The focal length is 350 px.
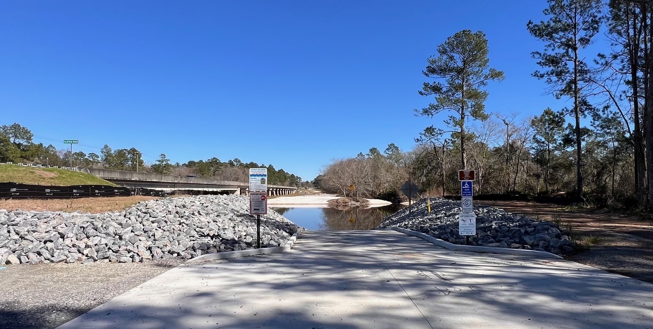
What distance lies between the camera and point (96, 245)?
8.08 meters

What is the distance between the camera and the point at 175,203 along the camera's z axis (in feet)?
47.0

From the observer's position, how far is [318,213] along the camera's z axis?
45.8 meters

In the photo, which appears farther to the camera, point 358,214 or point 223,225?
point 358,214

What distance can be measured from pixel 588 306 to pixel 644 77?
20.1m

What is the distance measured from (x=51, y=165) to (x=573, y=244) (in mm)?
94204

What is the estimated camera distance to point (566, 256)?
8.32 metres

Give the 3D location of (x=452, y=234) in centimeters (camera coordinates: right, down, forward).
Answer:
(415, 229, 1155)

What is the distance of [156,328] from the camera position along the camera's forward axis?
12.6 feet

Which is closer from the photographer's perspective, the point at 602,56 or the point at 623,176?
the point at 602,56

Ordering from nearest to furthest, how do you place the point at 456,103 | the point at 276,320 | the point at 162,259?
the point at 276,320
the point at 162,259
the point at 456,103

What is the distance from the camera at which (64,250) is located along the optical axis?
7.75 m

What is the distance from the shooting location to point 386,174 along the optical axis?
68.2 m

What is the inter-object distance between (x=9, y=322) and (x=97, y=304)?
2.93 ft

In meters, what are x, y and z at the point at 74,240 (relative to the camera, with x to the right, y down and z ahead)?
(-5.88, 1.77, 8.21)

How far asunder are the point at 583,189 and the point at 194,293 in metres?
29.3

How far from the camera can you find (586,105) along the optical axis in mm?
22031

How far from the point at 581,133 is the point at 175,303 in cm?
2931

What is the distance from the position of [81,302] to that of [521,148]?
157 feet

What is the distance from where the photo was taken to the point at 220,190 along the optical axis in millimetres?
67938

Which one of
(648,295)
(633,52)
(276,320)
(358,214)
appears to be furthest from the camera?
(358,214)

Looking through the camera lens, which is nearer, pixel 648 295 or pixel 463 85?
pixel 648 295

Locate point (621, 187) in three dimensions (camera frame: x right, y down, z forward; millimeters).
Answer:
(22776, 1792, 27125)
